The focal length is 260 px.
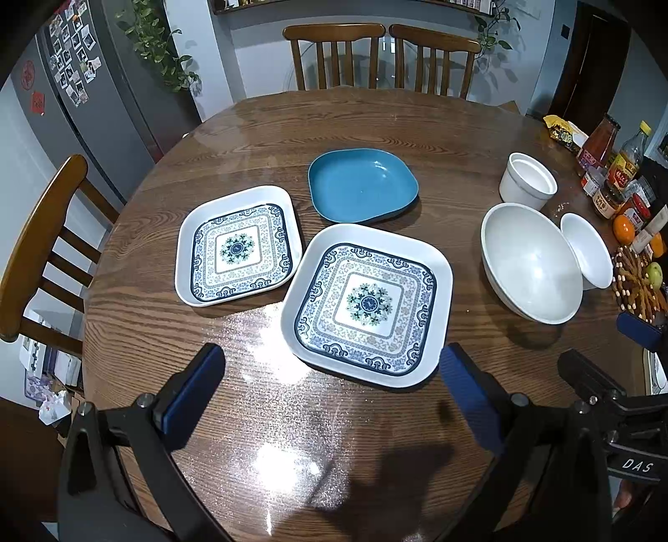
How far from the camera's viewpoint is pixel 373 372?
206 mm

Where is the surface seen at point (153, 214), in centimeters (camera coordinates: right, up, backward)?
(-29.4, 9.4, -32.9)

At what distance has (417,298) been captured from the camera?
0.241 metres

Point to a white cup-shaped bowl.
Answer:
[527,180]

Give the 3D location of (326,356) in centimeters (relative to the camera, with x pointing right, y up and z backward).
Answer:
(-0.8, -7.4, -21.7)

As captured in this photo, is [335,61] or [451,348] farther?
[335,61]

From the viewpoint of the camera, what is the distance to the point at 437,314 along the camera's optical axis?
8.98 inches

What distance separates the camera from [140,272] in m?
0.275

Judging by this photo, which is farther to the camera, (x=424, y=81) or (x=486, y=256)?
(x=424, y=81)

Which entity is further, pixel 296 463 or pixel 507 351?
pixel 507 351

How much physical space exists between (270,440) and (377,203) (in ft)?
0.918

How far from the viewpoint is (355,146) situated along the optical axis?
14.55 inches

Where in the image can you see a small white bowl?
(587, 250)

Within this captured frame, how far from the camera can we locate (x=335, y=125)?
40.5 cm

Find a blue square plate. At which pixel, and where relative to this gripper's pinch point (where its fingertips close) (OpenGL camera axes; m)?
(362,185), offset (0.035, 0.147, -0.185)

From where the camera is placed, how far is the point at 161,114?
2.714ft

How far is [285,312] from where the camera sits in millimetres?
230

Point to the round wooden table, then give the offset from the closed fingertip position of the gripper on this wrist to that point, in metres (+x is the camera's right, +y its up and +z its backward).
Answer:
(376,121), offset (0.075, 0.316, -0.280)

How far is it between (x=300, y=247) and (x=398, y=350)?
142 millimetres

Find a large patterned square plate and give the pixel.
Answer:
(368, 304)

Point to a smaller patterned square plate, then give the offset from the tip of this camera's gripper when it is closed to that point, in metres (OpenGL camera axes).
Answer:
(239, 246), offset (-0.110, 0.065, -0.147)

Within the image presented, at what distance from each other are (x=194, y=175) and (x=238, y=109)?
0.256m

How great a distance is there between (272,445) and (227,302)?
0.491 feet
